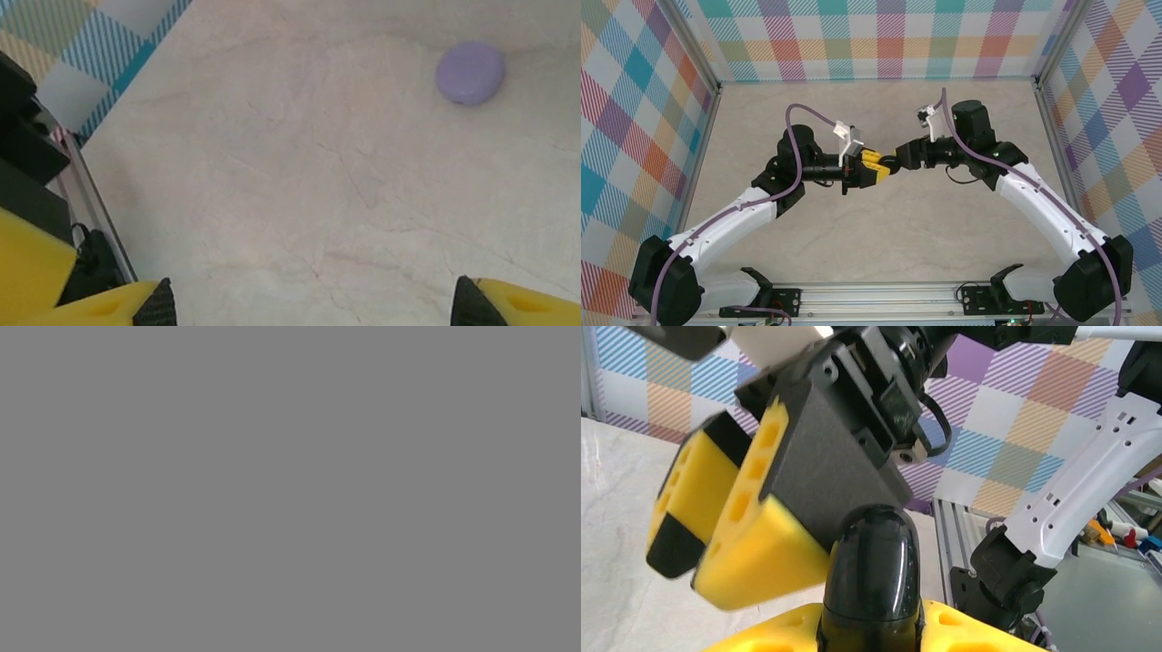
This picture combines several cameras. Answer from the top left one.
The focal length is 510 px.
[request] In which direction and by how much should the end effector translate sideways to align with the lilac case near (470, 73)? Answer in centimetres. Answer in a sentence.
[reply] The left-right offset of the lilac case near (470, 73) with respect to the end effector is 11.8 centimetres right.
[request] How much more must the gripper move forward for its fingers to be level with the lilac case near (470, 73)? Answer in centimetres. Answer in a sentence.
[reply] The lilac case near (470, 73) lies ahead of the gripper tips, along the gripper axis, by 28.1 centimetres.
